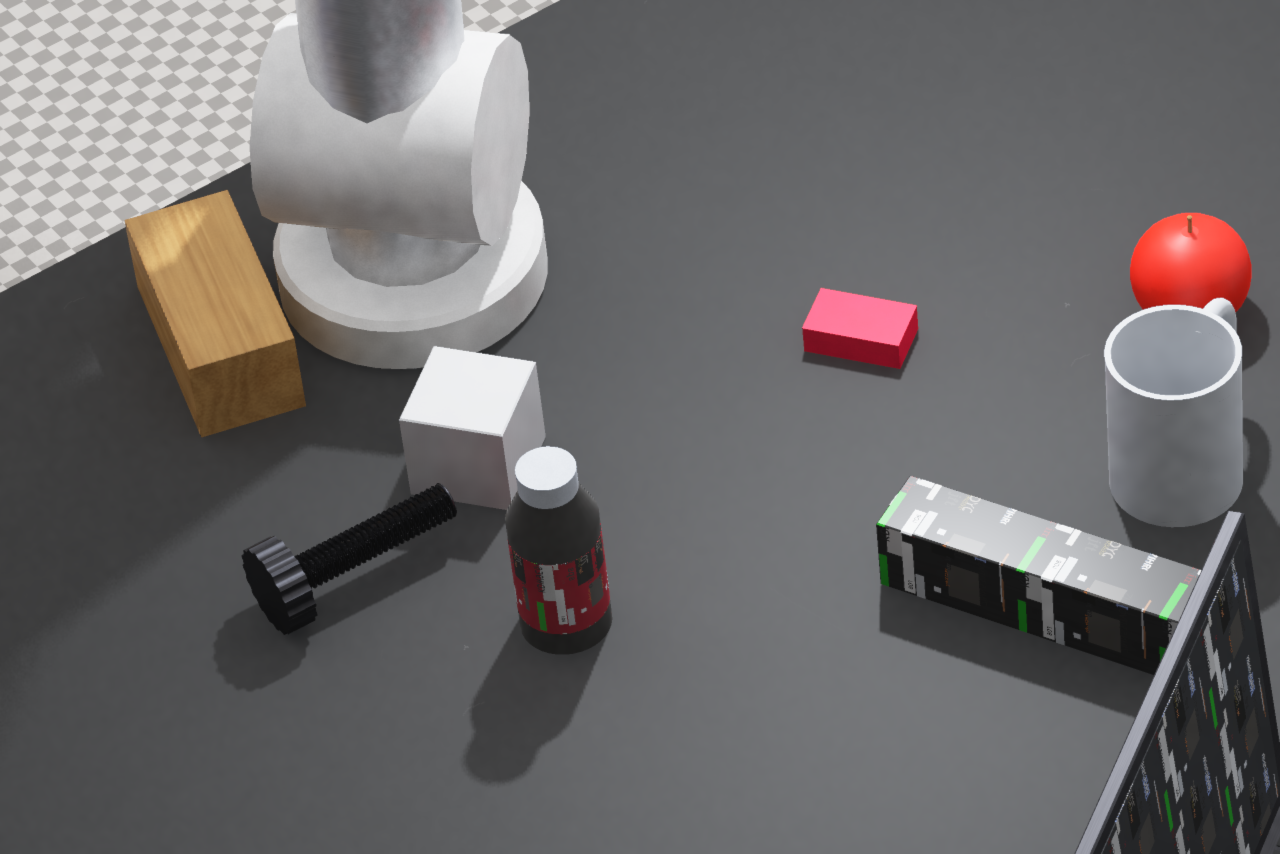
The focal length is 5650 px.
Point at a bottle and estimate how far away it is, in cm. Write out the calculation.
Position in the image: (557, 555)
Edges: (510, 557), (602, 544)
Size in the image = √((602 - 510)² + (557 - 544)²) = 93 px
Real size ≈ 4.6 cm
Depth = focal length · real size / size in the image = 5650 · 4.6 / 93 = 279.5 cm
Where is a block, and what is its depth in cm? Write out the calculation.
Position in the image: (215, 313)
Edges: (159, 336), (271, 289)
Size in the image = √((271 - 159)² + (336 - 289)²) = 121 px
Real size ≈ 6.4 cm
Depth = focal length · real size / size in the image = 5650 · 6.4 / 121 = 298.8 cm
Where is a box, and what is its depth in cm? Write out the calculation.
Position in the image: (1032, 574)
Edges: (1011, 627), (1047, 520)
Size in the image = √((1047 - 1011)² + (627 - 520)²) = 113 px
Real size ≈ 5.7 cm
Depth = focal length · real size / size in the image = 5650 · 5.7 / 113 = 285.0 cm
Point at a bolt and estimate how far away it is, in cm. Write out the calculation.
Position in the image: (319, 564)
Edges: (255, 597), (452, 498)
Size in the image = √((452 - 255)² + (597 - 498)²) = 220 px
Real size ≈ 11.2 cm
Depth = focal length · real size / size in the image = 5650 · 11.2 / 220 = 287.6 cm
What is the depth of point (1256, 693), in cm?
263.1
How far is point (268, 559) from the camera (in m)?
2.816
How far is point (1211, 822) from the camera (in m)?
2.593
